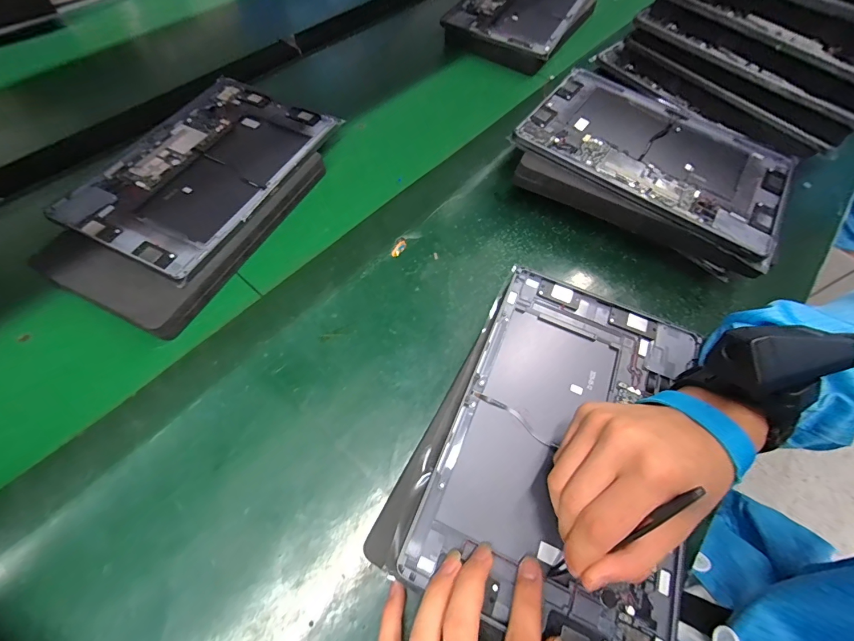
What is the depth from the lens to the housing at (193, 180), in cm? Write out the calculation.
Edges: (45, 213), (341, 121)
Actual span parallel to the image plane ≈ 33.1 cm
Apparent span = √((341 − 45)² + (213 − 121)²) = 310 px
Focal length ≈ 370 px
Depth = focal length × actual span ÷ apparent span = 370 × 33.1 ÷ 310 = 39.5 cm
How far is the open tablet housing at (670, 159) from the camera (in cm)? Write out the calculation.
Edges: (514, 128), (776, 245)
Actual span parallel to the image plane ≈ 30.4 cm
Apparent span = √((776 − 514)² + (245 − 128)²) = 287 px
Depth = focal length × actual span ÷ apparent span = 370 × 30.4 ÷ 287 = 39.2 cm
